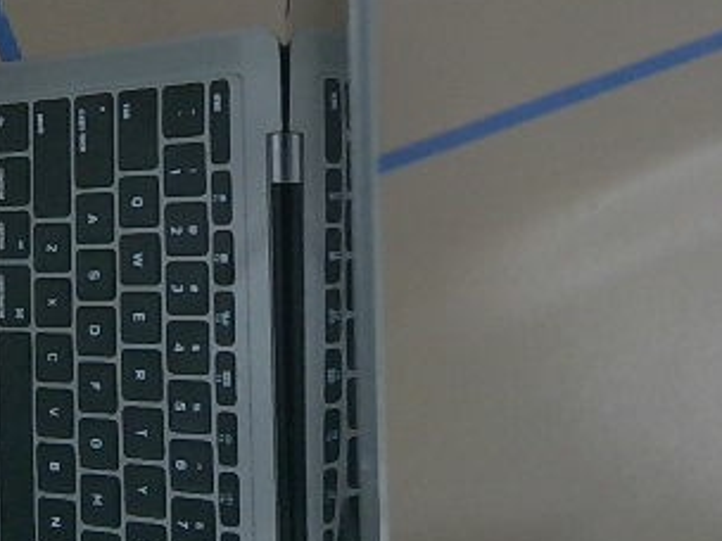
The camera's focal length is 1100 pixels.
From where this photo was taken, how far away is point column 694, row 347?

~65.3cm

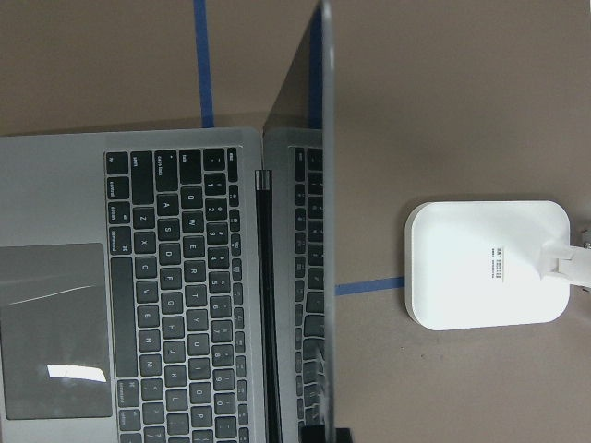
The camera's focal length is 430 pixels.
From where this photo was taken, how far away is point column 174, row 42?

~36.2cm

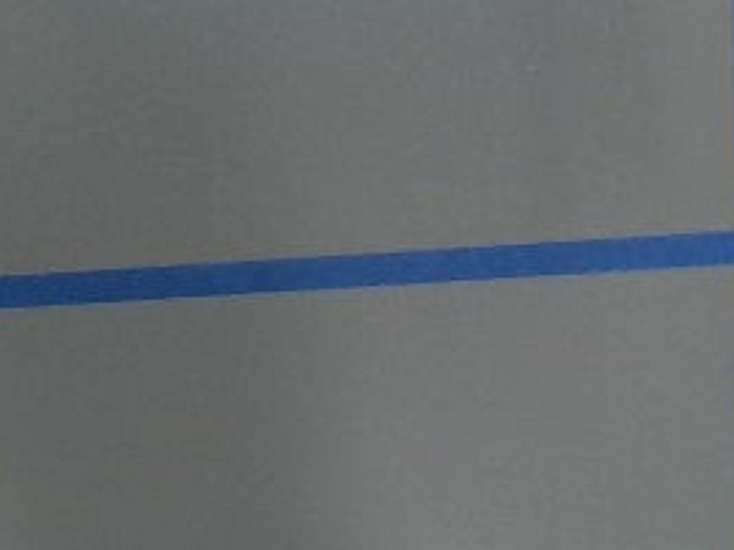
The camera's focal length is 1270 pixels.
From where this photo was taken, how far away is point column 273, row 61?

~37.6cm

